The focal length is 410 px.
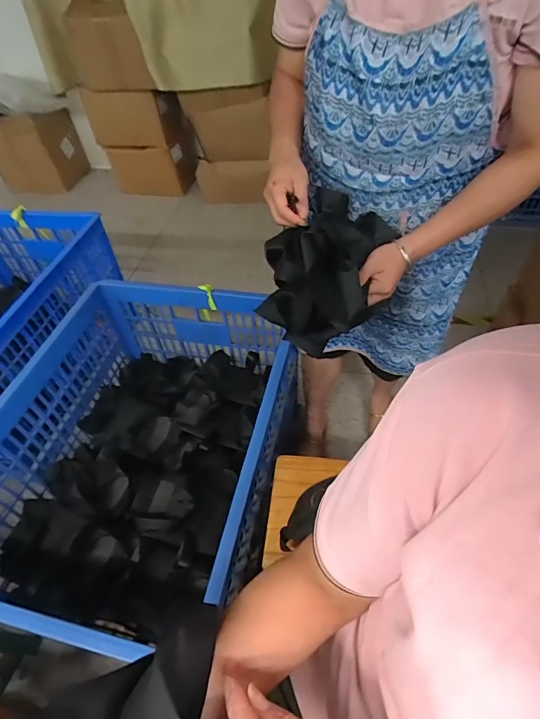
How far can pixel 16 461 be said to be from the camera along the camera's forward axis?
0.96 metres

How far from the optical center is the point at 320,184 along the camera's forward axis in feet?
2.25

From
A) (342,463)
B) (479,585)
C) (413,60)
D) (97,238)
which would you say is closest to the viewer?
(479,585)

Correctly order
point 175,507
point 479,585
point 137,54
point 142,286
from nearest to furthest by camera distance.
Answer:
1. point 479,585
2. point 175,507
3. point 142,286
4. point 137,54

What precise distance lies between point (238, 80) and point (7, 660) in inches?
85.93

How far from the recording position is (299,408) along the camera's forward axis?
1.39m

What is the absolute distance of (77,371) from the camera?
3.692 ft

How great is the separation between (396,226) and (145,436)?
0.84 metres

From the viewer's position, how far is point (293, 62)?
0.68m

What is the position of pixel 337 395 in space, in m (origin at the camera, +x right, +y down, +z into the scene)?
(0.232, 0.124, 1.408)

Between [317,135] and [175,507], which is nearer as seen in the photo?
[317,135]

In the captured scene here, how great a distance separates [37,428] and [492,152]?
1095mm

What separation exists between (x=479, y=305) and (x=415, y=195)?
47.49 inches

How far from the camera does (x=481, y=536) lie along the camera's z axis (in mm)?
195

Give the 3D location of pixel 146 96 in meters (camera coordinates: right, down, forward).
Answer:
(-0.610, -1.301, 2.003)

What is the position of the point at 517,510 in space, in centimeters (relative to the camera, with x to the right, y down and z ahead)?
(11.3, 7.0, 18.6)

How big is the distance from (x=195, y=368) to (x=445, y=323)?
741 mm

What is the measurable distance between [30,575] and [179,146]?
213.4 centimetres

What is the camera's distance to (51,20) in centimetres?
196.8

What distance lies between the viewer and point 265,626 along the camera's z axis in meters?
0.34

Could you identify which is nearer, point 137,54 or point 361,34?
point 361,34

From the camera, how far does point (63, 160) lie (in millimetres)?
2426
